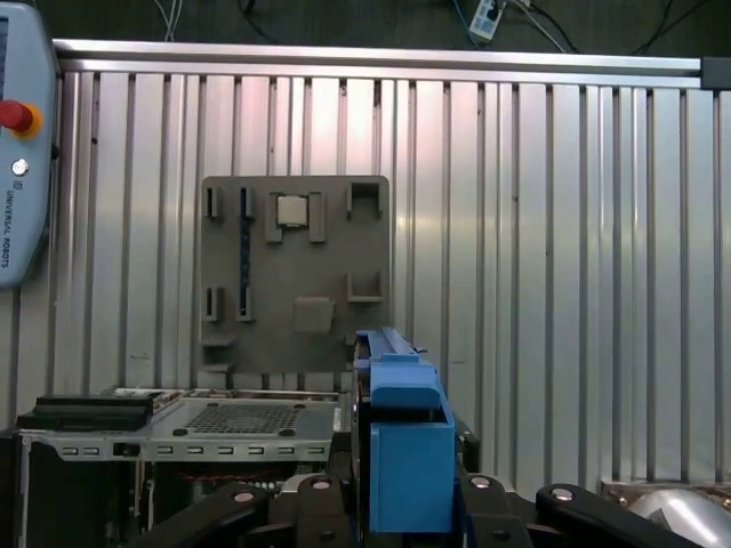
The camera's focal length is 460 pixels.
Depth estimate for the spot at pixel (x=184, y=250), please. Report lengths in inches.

about 19.9 inches

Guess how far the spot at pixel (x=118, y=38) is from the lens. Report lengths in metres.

about 1.363 metres

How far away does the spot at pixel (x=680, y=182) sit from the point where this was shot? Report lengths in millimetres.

about 525 millimetres

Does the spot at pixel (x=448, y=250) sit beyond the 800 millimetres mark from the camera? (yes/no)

no

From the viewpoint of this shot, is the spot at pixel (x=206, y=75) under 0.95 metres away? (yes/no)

yes

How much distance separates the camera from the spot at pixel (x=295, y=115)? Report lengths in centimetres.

about 51.7 centimetres

